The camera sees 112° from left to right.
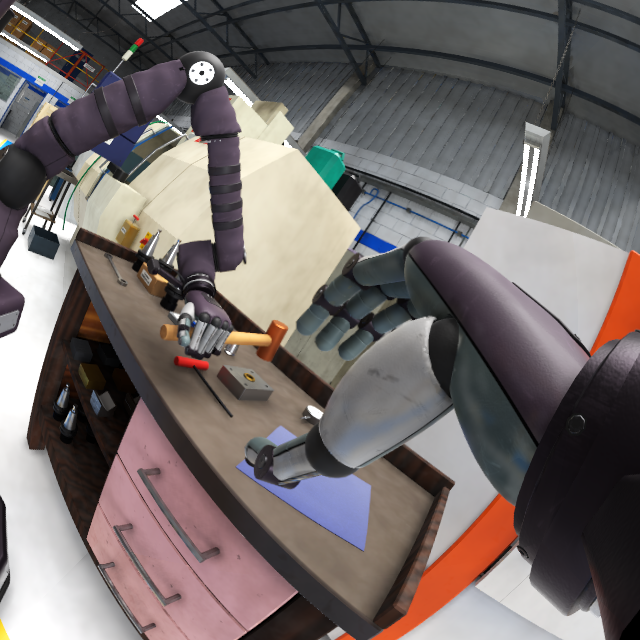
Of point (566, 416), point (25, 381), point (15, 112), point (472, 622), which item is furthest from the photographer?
point (15, 112)

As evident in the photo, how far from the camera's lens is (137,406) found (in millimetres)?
527

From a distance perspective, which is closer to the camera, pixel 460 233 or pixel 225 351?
pixel 225 351

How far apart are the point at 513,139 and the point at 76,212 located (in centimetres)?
613.9

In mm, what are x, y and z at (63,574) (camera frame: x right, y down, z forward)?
(-774, 768, 554)

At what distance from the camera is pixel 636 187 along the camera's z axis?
2.96 m

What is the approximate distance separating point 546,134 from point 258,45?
8702mm

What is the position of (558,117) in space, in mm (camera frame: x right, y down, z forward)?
(3782, -3211, 3525)

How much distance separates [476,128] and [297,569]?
19.333 feet

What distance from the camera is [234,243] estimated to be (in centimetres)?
59.7

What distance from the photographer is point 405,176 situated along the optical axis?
4.68 m

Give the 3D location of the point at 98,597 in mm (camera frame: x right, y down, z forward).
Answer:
(-667, 836, 570)

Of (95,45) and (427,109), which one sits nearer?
(427,109)

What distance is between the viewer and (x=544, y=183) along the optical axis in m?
3.67

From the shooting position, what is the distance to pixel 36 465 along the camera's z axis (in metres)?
0.82

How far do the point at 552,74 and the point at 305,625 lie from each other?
6.21 metres

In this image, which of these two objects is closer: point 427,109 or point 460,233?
point 460,233

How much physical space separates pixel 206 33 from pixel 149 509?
11502mm

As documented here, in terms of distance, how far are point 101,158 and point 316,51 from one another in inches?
245.40

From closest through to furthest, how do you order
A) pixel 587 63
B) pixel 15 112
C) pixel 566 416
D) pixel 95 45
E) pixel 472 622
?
pixel 566 416 → pixel 472 622 → pixel 587 63 → pixel 15 112 → pixel 95 45

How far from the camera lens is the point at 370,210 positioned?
4.83 metres

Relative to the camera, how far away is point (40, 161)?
1.149ft

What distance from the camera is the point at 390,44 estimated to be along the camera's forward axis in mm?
4709
